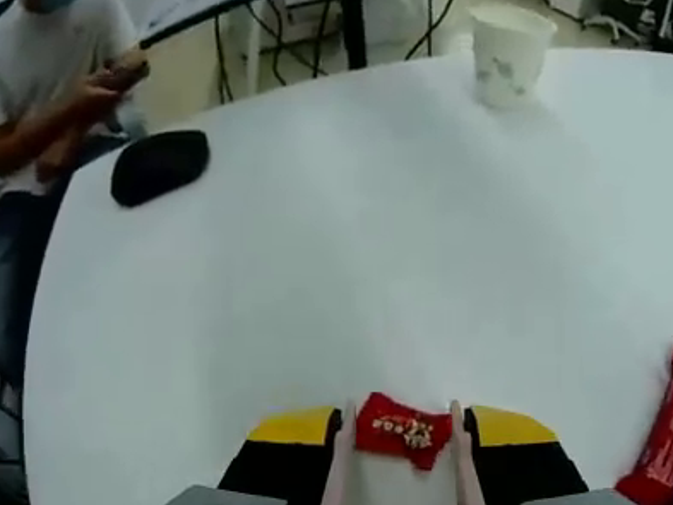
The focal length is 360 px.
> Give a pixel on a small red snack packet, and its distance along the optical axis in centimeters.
[403, 428], 14.4 centimetres
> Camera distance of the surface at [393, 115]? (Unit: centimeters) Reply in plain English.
Roughly 29.1 centimetres from the viewpoint.
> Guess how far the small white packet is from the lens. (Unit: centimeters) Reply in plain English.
This image doesn't seem to have a small white packet in it.
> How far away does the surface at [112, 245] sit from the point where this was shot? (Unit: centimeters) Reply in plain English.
Depth: 25.7 centimetres.
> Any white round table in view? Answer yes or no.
yes
